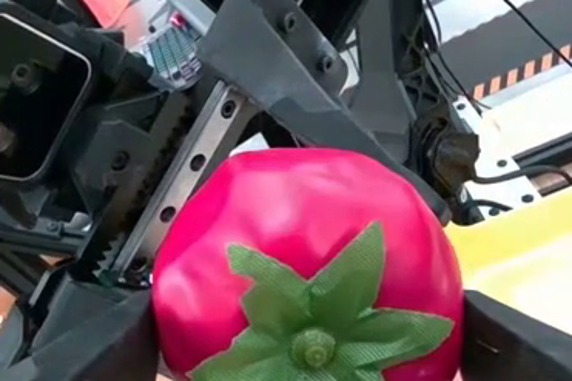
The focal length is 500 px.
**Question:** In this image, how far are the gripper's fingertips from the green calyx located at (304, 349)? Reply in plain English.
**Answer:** The green calyx located at (304, 349) lies roughly 2.7 centimetres from the fingertips.

